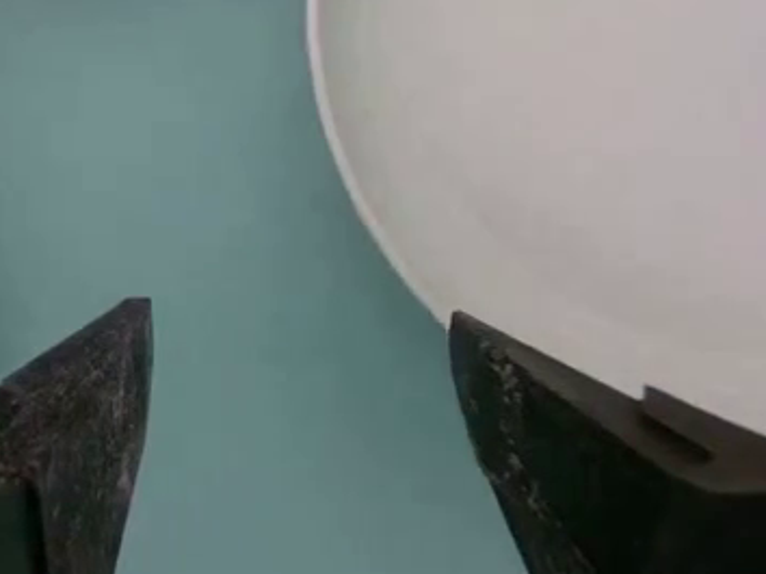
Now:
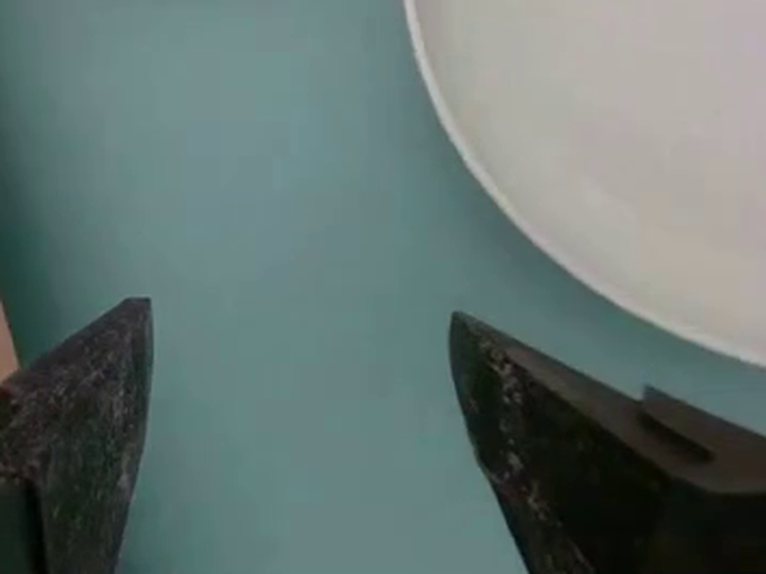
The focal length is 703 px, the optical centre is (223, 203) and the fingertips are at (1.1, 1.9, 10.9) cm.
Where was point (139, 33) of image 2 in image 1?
[32, 48]
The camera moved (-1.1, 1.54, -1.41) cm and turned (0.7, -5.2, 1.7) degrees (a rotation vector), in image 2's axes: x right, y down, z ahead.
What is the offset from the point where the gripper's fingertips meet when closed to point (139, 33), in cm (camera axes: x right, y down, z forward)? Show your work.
Same point in image 1: (32, 48)
Lens distortion: small
Without the rotation = (32, 48) rotated by (-0.7, 5.2, -1.7) degrees = (95, 65)
Disparity in x = 95 − 139 = -44 px
Pixels from centre = 95 − 223 = -128 px
Depth = (focal length × move right − pixels from centre × move ahead) ÷ disparity = (703 × (-1.1) − (-128) × (-1.41)) ÷ (-44) = (-773.3 − 180.48) ÷ (-44) = -953.78 ÷ (-44) = 21.7 cm
Right of the camera = (x − centre x) × depth ÷ focal length = (139 − 223) × 21.7 ÷ 703 = -2.6 cm
Down from the camera = (y − centre y) × depth ÷ focal length = (33 − 203) × 21.7 ÷ 703 = -5.2 cm
From the fingertips = (right, down, depth) − fingertips = (-2.6, -5.2, 21.7) − (1.1, 1.9, 10.9) = (-3.7, -7.1, 10.8) cm
Is that point where the fingertips would close? no
